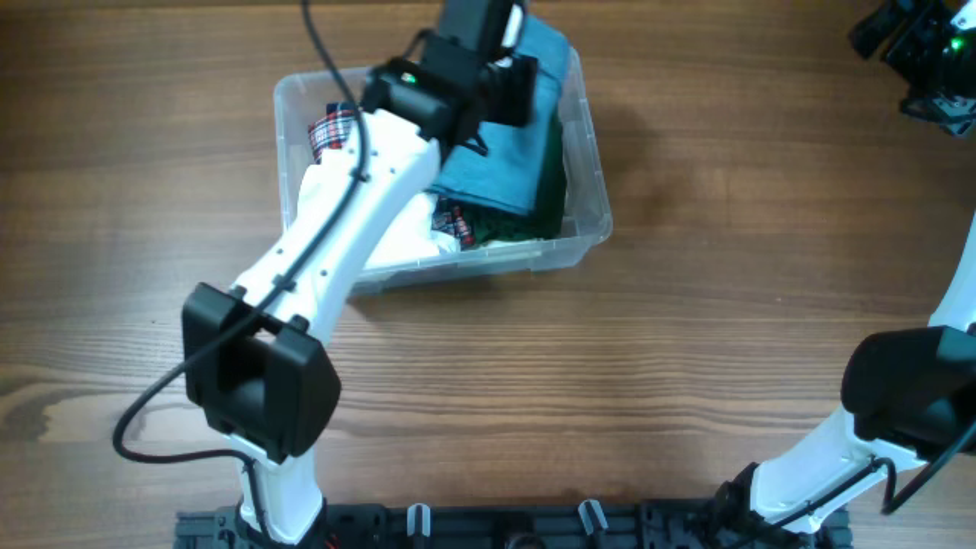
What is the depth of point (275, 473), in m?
0.542
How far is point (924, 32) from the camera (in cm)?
61.4
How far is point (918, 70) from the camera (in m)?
0.621
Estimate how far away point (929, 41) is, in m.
0.615
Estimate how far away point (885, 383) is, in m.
0.473
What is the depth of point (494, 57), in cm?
58.8
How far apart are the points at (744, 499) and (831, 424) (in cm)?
15.7
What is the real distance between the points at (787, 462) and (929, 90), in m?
0.360
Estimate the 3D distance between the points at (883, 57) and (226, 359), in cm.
61.0
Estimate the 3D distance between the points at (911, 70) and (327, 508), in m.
0.690
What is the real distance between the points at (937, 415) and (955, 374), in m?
0.064
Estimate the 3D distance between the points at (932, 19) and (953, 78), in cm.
7.0
